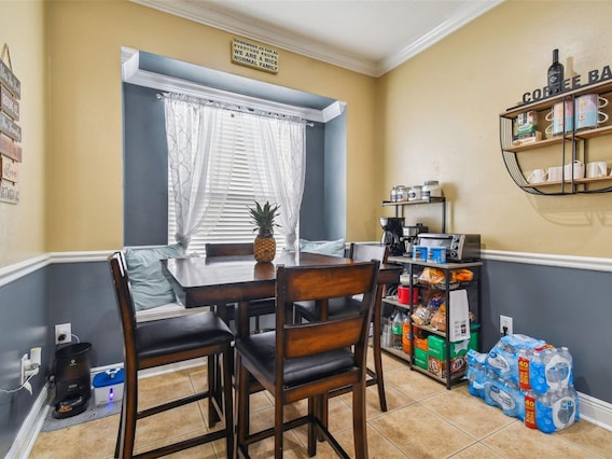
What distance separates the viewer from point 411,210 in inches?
122

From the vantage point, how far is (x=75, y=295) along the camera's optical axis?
88.2 inches

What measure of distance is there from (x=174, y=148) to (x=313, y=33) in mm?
1689

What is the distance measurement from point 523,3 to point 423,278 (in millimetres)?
2104

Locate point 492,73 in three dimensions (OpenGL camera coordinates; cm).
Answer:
(146, 122, -238)

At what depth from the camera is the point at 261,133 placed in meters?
3.33

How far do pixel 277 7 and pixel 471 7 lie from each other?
1.57 m

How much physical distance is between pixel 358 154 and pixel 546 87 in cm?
182

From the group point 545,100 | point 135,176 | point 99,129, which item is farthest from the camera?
point 135,176

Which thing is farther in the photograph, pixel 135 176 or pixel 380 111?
pixel 380 111

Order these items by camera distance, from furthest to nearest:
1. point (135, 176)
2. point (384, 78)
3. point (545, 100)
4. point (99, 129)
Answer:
1. point (384, 78)
2. point (135, 176)
3. point (99, 129)
4. point (545, 100)

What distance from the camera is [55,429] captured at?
1.83m

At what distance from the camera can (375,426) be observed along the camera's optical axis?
182 cm

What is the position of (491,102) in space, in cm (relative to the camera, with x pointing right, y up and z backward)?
(146, 99, -239)

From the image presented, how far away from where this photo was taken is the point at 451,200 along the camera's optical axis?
106 inches

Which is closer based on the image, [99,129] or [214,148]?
[99,129]

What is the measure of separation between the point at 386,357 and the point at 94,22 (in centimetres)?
356

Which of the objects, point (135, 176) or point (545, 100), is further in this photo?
point (135, 176)

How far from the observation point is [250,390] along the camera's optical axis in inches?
58.9

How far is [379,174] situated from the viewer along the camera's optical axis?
140 inches

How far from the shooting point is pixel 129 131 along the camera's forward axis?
9.27ft

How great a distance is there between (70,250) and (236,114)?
1911 millimetres

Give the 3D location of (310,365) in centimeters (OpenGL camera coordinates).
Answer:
(2, -54, -122)
